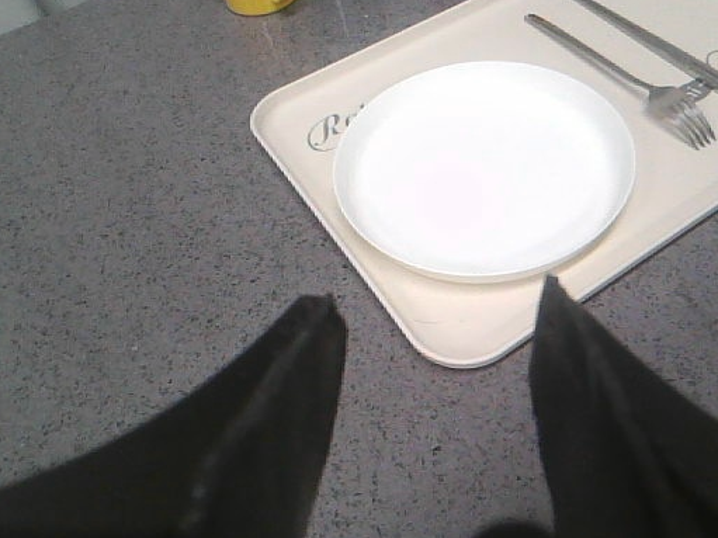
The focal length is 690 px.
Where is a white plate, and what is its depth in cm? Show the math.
Position in the image: (482, 172)
Endpoints: (335, 172), (634, 172)
Size in pixels = 634 - 335 = 299 px
Real size ≈ 18.1 cm
Depth = focal length · real size / size in pixels = 690 · 18.1 / 299 = 41.8 cm
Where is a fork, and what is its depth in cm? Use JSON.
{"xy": [672, 106], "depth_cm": 45.9}
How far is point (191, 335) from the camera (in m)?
0.379
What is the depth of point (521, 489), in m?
0.306
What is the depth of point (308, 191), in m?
0.437
